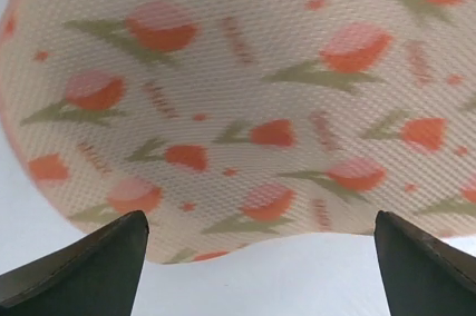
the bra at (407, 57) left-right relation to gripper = right
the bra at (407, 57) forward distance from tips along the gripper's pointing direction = 0.075 meters
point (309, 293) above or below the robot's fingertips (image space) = below
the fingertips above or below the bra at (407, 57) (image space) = below
